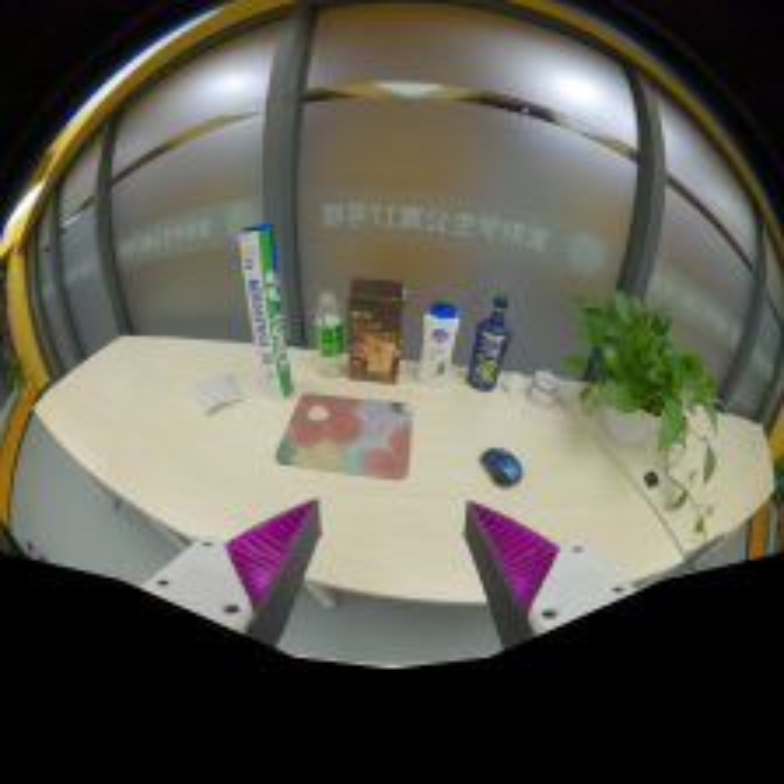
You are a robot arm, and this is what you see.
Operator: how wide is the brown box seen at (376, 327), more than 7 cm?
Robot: yes
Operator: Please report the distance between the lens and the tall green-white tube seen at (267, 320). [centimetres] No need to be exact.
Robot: 55
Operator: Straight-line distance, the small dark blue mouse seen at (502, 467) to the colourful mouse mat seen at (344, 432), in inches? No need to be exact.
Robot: 12
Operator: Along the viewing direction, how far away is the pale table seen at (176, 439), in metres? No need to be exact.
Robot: 0.56
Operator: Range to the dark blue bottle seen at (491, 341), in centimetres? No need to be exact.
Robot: 66
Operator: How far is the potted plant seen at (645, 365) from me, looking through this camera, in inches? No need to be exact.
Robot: 19
